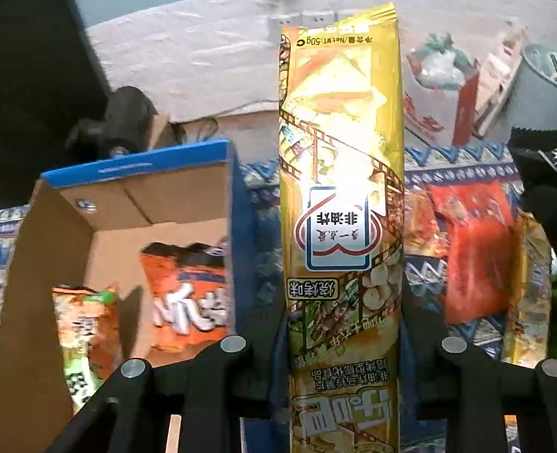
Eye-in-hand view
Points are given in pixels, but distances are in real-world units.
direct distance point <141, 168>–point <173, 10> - 0.627 m.
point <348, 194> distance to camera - 0.091 m.
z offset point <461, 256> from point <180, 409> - 0.218 m.
